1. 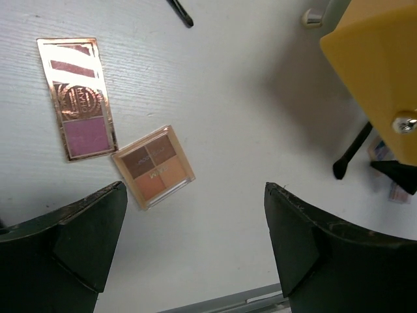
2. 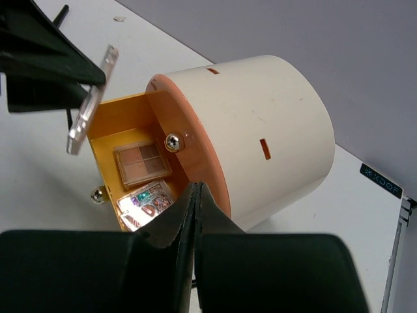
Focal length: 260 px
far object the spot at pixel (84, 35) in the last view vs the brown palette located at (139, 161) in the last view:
The spot at pixel (84, 35) in the last view.
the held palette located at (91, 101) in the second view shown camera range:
23.3 cm.
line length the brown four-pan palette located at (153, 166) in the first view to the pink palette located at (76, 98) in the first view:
9.8 cm.
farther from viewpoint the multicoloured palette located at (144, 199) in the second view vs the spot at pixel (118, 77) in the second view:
The spot at pixel (118, 77) in the second view.
